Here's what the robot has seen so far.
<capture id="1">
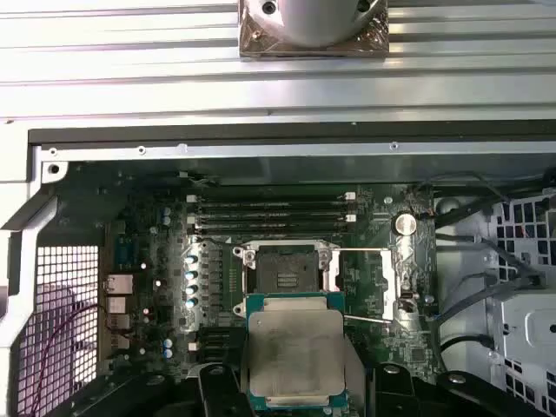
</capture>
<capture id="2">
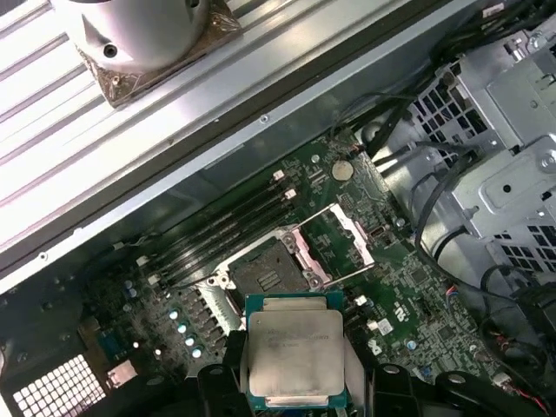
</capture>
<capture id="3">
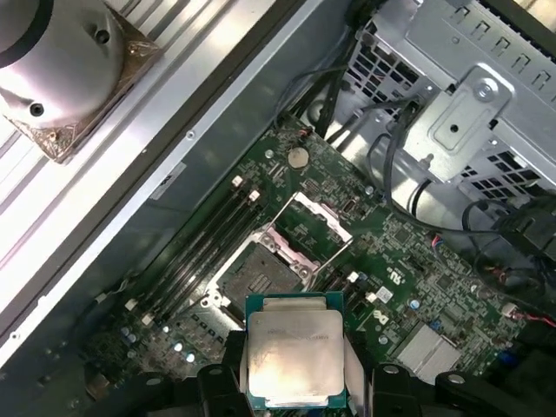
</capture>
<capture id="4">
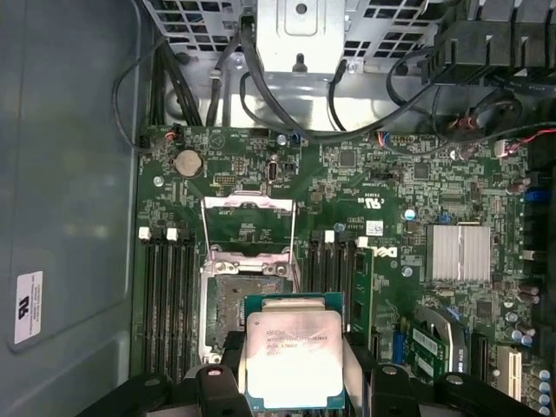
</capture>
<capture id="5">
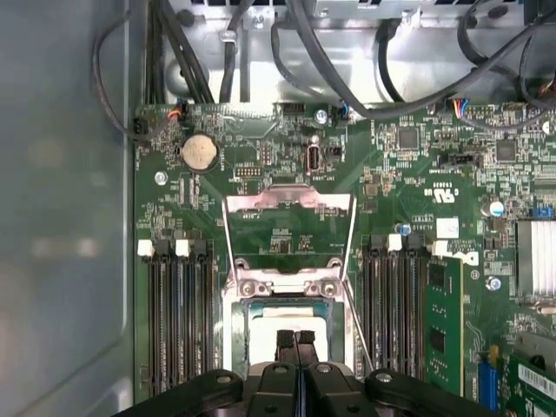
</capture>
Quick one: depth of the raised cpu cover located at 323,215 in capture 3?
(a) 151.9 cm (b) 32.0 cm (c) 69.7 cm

(b) 32.0 cm

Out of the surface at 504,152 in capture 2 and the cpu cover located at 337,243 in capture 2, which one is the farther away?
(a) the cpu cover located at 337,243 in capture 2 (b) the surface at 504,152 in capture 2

(a) the cpu cover located at 337,243 in capture 2

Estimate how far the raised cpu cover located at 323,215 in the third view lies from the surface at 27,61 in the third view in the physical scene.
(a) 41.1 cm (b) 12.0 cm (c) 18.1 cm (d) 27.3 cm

(d) 27.3 cm

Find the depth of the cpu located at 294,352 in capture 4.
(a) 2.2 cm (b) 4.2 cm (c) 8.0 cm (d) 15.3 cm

(d) 15.3 cm

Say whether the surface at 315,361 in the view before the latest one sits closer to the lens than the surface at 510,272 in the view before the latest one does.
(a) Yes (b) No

(a) Yes

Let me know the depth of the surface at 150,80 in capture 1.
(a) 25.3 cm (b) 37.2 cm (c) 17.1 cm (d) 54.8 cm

(b) 37.2 cm

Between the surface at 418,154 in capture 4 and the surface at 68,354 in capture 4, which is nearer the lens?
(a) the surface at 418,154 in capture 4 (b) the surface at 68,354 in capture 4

(b) the surface at 68,354 in capture 4

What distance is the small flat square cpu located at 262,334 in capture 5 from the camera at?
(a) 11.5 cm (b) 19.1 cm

(b) 19.1 cm

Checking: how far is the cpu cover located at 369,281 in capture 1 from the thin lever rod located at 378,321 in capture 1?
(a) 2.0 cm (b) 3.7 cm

(b) 3.7 cm

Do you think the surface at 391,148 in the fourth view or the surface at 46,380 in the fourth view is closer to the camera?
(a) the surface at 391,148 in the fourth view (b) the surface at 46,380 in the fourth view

(b) the surface at 46,380 in the fourth view

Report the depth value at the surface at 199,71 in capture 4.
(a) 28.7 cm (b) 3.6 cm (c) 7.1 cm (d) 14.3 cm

(a) 28.7 cm

